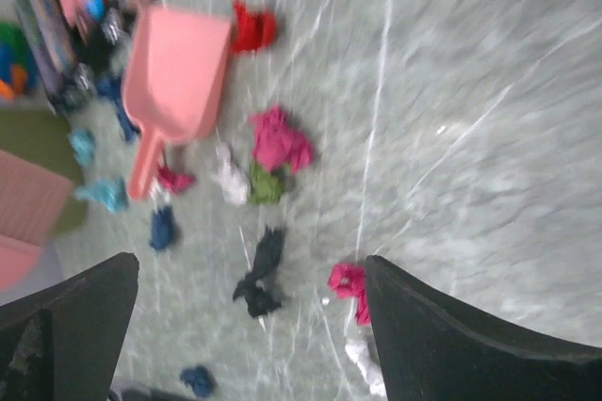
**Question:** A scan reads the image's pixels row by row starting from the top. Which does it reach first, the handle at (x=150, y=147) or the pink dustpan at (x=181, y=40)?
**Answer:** The pink dustpan

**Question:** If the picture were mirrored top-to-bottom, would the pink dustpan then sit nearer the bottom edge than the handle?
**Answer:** Yes

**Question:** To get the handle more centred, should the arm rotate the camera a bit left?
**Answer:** Yes

